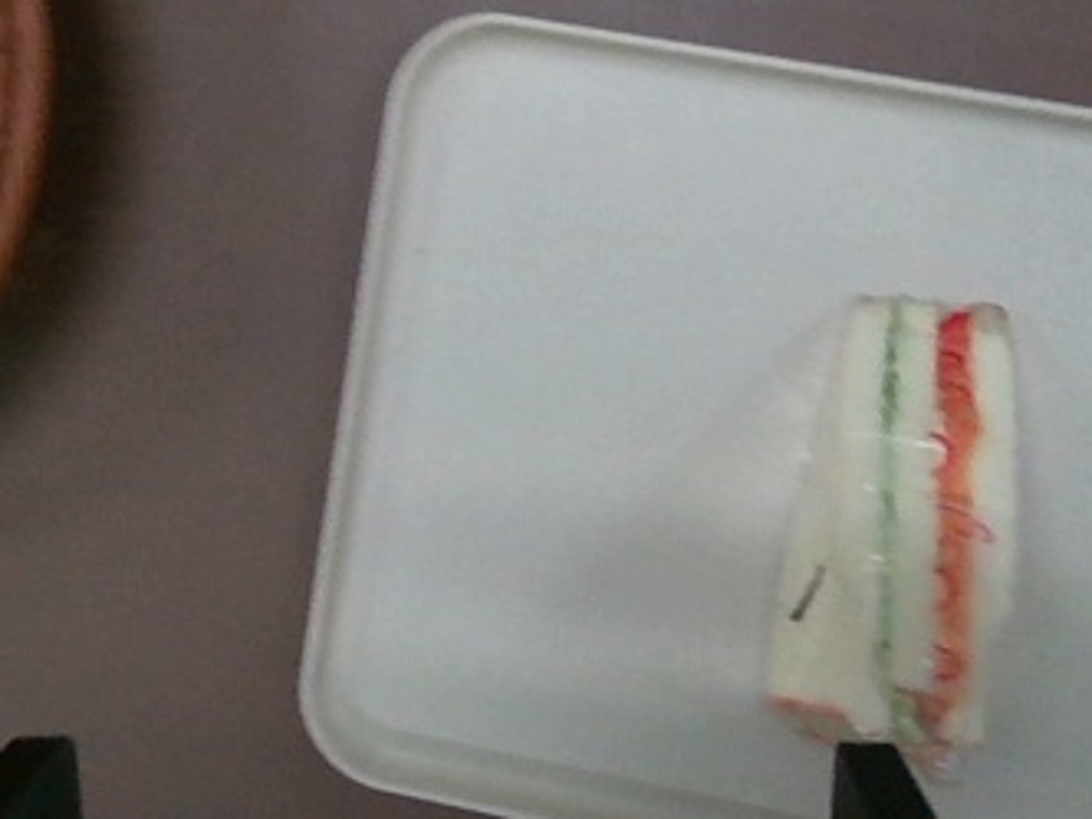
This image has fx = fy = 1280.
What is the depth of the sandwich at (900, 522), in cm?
40.0
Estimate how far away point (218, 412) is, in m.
0.447
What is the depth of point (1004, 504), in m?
0.399
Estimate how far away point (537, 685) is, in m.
0.440
